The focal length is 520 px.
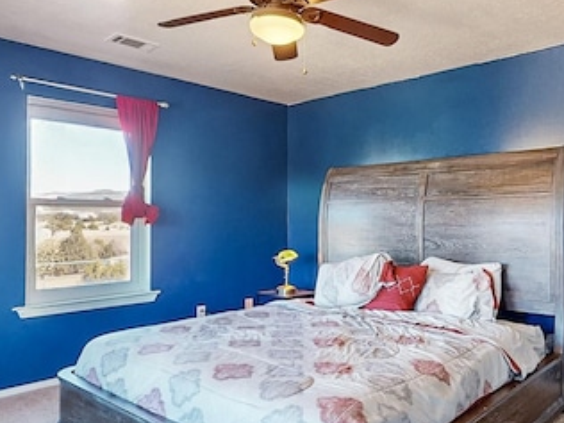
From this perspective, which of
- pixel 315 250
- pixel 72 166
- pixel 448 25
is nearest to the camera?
pixel 448 25

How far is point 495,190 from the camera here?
3751 mm

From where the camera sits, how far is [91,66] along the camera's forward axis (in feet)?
14.1

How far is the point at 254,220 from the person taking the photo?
5404 mm

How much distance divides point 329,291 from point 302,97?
236 cm

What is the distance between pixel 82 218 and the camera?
14.0ft

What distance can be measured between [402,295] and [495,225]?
88 centimetres

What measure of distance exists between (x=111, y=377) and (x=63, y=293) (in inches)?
69.1

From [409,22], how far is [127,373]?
2.67 m

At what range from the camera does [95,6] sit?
3206mm

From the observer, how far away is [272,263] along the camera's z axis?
5.59 meters

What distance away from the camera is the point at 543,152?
11.8 feet

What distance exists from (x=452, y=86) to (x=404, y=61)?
20.0 inches

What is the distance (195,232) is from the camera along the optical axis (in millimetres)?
4901

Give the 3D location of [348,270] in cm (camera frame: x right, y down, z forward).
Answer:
(52, 45, 390)

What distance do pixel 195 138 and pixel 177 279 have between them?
1.31m

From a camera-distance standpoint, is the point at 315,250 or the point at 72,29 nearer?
the point at 72,29

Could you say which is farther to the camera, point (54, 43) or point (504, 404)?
point (54, 43)

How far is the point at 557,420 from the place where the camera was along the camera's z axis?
310 centimetres

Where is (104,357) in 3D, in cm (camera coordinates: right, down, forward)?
(-90, 75, 273)

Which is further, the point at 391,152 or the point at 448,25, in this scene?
the point at 391,152

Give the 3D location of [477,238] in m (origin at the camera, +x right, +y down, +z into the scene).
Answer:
(1.47, 0.20, 3.80)

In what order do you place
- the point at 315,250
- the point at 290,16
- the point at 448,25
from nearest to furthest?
the point at 290,16
the point at 448,25
the point at 315,250
